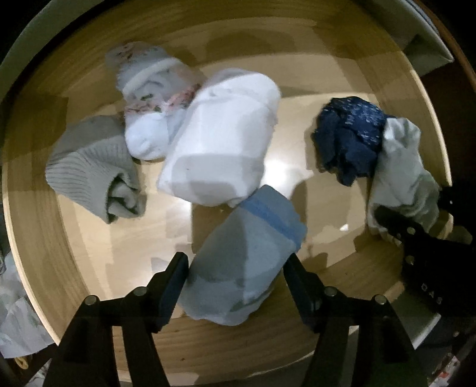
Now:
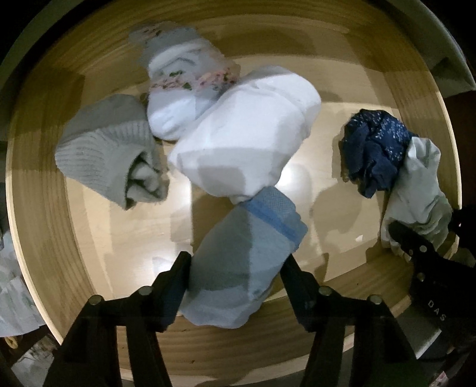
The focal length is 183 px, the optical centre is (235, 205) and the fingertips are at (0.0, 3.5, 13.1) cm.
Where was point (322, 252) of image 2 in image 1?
[307, 244]
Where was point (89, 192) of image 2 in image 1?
[79, 207]
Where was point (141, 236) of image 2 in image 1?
[130, 245]
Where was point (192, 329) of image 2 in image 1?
[183, 329]
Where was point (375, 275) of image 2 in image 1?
[365, 263]
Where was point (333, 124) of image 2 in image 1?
[304, 117]
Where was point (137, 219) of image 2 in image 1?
[125, 230]
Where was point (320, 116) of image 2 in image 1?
[291, 111]
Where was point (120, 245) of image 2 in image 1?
[112, 254]
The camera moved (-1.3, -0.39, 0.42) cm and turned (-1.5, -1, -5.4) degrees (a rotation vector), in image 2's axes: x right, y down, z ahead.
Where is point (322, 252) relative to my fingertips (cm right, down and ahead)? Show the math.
Same point in image 1: (307, 244)
Lens distortion: too large to triangulate
Depth ≈ 12.8 cm
Right of the camera ≈ 6.8 cm
Down from the camera ≈ 3.7 cm
Offset = (right, down, depth) − fingertips = (6.8, 3.7, 12.8) − (0.0, 3.5, 13.1) = (6.8, 0.2, -0.3) cm
If I closed now, would that point be between the fingertips? no
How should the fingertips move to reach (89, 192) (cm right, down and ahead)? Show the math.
Same point in image 1: (79, 207)
Lens distortion: too large to triangulate
Depth ≈ 11.5 cm
Right of the camera ≈ -12.0 cm
Down from the camera ≈ -1.0 cm
Offset = (right, down, depth) − fingertips = (-12.0, -1.0, 11.5) − (0.0, 3.5, 13.1) = (-12.0, -4.5, -1.6) cm
If I closed now, would that point be between the fingertips? no
